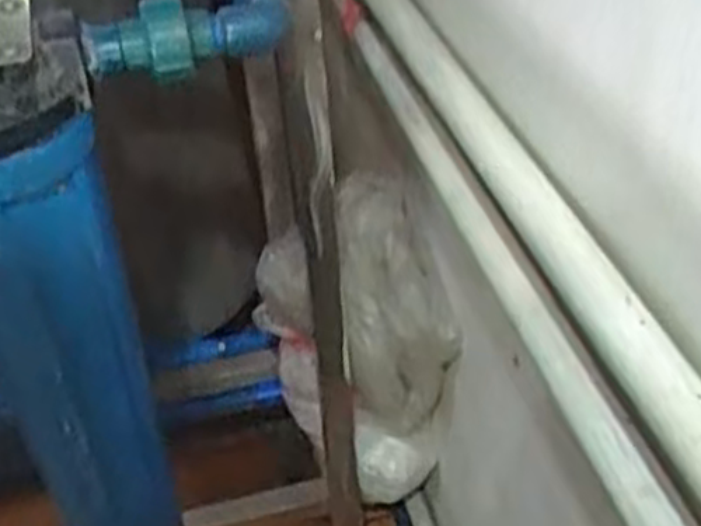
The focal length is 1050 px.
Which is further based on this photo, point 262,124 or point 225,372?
point 225,372

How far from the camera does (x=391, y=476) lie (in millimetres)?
1209

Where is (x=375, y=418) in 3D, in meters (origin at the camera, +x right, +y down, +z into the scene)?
(0.028, 0.173, 1.166)

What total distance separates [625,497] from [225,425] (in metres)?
1.015

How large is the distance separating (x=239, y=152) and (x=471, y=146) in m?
0.701

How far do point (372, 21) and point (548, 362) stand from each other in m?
0.403

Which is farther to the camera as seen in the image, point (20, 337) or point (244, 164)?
point (244, 164)

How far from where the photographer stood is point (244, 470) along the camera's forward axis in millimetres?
1522

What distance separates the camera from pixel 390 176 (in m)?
1.090

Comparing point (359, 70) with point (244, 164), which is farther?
point (244, 164)

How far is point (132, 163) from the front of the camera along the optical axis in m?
1.290

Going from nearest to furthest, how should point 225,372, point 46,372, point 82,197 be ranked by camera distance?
point 82,197
point 46,372
point 225,372

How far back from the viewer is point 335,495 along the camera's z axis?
3.866ft

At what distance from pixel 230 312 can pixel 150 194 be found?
8.56 inches

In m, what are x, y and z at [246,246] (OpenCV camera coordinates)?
(-0.139, -0.022, 1.413)

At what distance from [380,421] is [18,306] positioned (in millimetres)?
513

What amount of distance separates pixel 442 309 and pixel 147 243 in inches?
20.30

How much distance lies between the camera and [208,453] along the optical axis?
152.0 centimetres

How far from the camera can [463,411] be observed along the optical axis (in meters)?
1.093

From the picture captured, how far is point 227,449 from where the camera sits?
1513 mm

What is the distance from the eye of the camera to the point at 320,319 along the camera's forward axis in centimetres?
101.6

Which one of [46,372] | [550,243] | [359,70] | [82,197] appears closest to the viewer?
[550,243]

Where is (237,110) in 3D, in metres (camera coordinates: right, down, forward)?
(-0.142, -0.193, 1.339)
